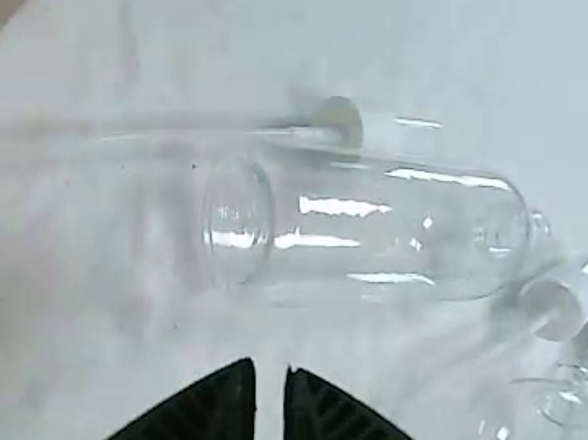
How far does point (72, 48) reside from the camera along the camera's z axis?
0.632 ft

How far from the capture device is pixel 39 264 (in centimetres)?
17.0

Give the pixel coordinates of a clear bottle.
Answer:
[365, 222]

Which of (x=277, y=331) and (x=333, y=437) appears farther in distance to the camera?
(x=277, y=331)

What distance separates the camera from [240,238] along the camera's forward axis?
20.1 cm

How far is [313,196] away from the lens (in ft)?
0.725

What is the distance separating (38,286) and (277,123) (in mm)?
90

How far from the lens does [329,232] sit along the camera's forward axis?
22.1 centimetres

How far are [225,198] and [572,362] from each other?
0.150 m

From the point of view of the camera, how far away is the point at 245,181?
0.684 feet

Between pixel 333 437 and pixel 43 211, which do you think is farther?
pixel 43 211

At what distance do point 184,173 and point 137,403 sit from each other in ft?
0.206

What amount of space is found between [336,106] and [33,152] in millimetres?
93

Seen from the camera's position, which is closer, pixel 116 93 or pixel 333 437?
pixel 333 437

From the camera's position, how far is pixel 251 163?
0.696ft

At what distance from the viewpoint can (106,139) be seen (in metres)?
0.190

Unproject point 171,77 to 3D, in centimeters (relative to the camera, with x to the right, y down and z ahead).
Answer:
(-3.4, -3.9, 20.7)

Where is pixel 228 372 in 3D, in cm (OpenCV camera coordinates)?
(-1.2, 2.8, 13.5)
